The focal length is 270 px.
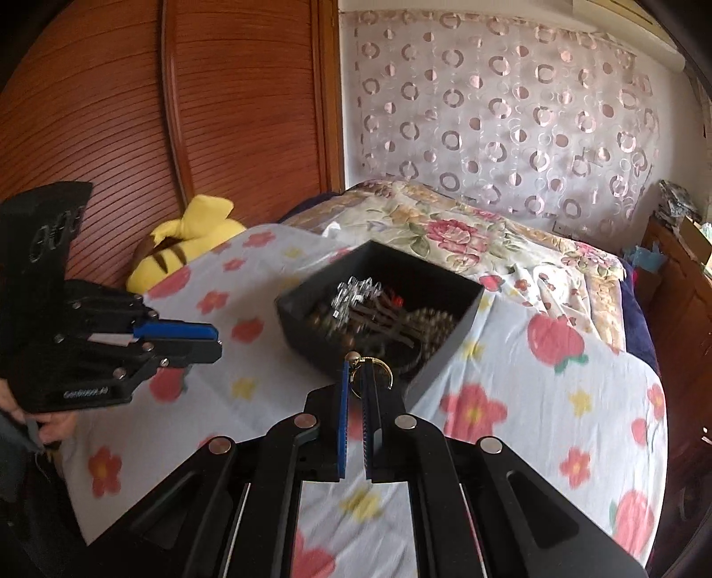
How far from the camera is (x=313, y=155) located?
45.21 inches

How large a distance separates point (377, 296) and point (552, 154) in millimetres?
1878

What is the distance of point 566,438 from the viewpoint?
15.4 centimetres

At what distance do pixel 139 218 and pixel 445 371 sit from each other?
2.951 feet

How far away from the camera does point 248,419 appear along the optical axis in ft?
0.63

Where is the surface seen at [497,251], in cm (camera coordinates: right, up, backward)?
(52.0, 17.7, -89.7)

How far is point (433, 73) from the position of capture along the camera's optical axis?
1352mm

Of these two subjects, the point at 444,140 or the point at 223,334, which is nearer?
the point at 223,334

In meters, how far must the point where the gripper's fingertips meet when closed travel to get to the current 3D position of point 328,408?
0.04

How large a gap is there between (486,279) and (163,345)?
2.668 ft

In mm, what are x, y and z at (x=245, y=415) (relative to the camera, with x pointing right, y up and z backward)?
(-87, -93, -194)

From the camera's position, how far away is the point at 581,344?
0.732ft

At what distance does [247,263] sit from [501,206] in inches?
75.04

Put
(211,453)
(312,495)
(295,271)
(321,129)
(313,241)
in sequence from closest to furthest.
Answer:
1. (211,453)
2. (312,495)
3. (295,271)
4. (313,241)
5. (321,129)

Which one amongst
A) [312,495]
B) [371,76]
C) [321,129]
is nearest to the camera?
[312,495]

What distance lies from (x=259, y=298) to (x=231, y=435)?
168mm

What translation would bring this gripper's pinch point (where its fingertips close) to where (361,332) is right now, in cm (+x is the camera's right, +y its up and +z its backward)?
(0.4, 1.0, -9.3)

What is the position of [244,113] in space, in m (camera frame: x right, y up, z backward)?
(-0.397, 0.669, -0.756)

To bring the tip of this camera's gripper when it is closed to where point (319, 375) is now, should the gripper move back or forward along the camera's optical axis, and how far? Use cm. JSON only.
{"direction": "forward", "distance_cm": 9.6}

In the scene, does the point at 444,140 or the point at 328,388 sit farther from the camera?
the point at 444,140

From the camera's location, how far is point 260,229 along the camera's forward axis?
45.4cm

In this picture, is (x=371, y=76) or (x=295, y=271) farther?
(x=371, y=76)

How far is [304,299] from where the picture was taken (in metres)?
0.24

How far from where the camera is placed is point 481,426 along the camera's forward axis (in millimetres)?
179

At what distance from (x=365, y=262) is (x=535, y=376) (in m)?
0.20

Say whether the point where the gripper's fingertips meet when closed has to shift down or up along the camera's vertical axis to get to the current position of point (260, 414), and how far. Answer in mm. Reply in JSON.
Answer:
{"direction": "down", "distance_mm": 55}

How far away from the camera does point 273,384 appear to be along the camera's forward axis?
0.22 metres
